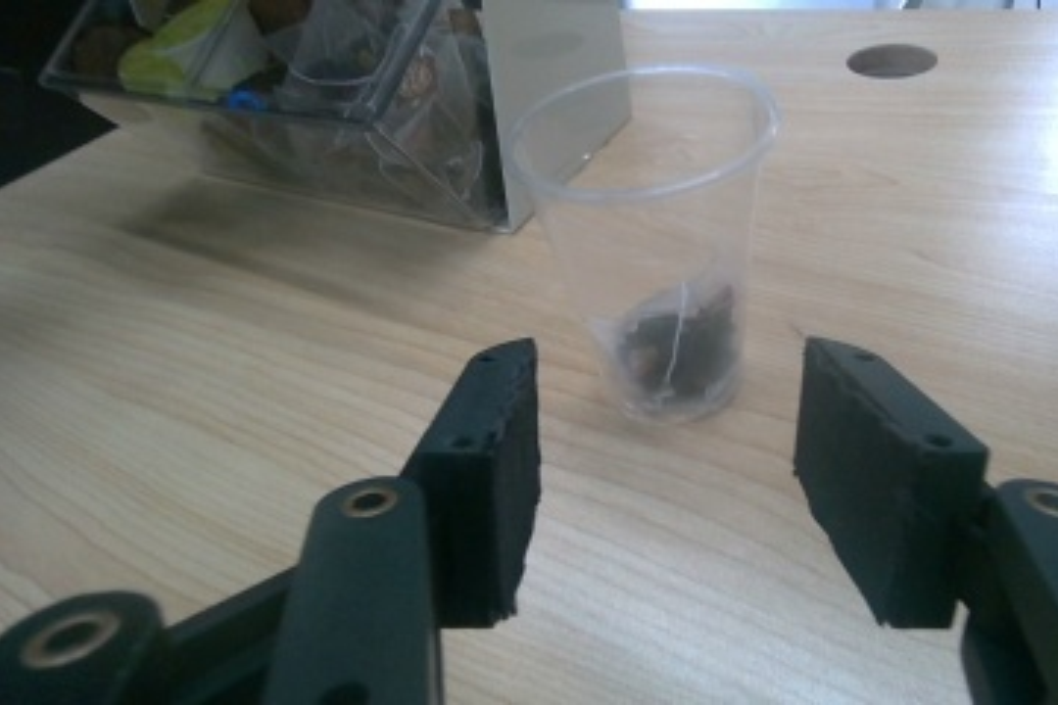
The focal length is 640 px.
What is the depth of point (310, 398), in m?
0.246
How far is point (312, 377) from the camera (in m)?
0.254
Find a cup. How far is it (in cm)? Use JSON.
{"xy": [642, 145], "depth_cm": 19.0}
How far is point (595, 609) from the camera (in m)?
0.171
